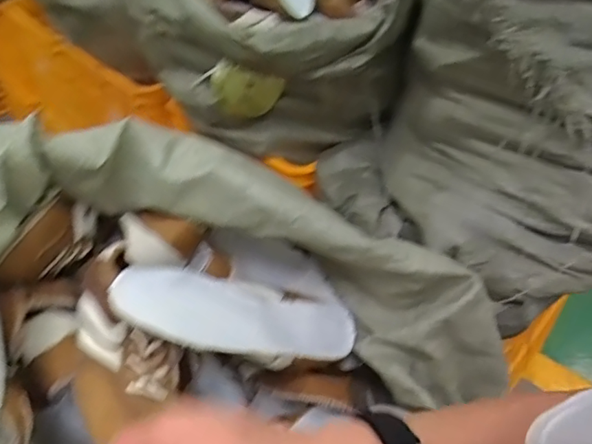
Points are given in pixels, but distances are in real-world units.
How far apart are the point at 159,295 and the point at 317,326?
18.4cm

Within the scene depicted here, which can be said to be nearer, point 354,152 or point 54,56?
point 354,152

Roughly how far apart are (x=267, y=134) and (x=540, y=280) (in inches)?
20.67

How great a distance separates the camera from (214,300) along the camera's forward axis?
0.559m

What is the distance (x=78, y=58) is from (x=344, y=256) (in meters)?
1.097

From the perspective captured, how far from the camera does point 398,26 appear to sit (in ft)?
2.655

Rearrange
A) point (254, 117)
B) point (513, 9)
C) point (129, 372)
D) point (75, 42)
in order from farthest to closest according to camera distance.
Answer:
point (75, 42) → point (254, 117) → point (513, 9) → point (129, 372)

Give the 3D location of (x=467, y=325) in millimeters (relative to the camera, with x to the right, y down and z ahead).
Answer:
(182, 110, 558)

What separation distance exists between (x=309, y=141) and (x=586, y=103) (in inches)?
20.46

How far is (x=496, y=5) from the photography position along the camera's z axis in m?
0.625

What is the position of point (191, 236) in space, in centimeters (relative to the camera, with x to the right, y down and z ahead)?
(-11.7, 1.7, 59.2)

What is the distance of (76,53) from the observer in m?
1.346

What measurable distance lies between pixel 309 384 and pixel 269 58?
47.5 cm

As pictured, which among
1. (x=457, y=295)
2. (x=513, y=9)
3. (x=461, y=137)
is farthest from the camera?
(x=461, y=137)

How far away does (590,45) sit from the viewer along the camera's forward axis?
1.930 ft

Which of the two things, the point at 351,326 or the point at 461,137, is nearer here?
the point at 351,326

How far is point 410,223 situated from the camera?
857 millimetres

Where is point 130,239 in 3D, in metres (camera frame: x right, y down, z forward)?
(-0.185, 0.020, 0.590)

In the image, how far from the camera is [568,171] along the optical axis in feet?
2.231

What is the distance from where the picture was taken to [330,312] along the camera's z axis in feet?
2.047

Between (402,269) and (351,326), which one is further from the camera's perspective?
(351,326)

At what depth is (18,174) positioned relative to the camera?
1.531 ft

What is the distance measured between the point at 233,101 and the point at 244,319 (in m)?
0.461
